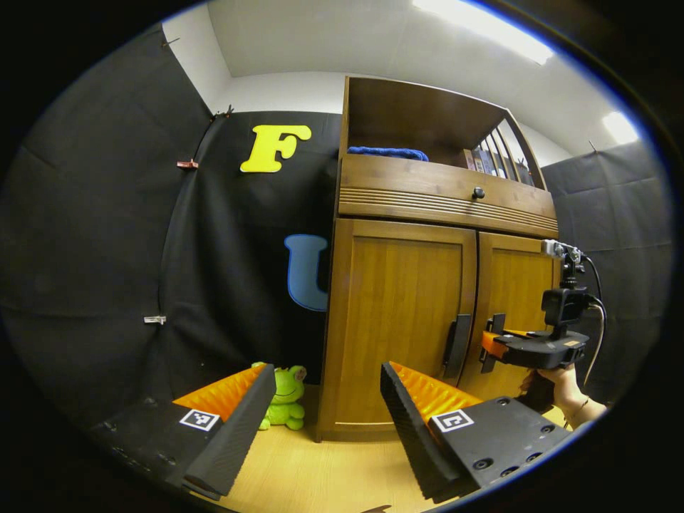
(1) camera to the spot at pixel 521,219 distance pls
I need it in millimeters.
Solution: 411 millimeters
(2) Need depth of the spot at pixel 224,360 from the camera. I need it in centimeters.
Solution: 76.2 centimeters
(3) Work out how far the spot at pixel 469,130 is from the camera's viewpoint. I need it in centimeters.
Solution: 71.8 centimeters
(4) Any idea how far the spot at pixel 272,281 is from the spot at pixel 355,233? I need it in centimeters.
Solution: 54.7 centimeters
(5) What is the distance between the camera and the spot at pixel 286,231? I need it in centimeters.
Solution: 87.5 centimeters
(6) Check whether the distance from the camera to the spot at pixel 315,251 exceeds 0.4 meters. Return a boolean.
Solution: true
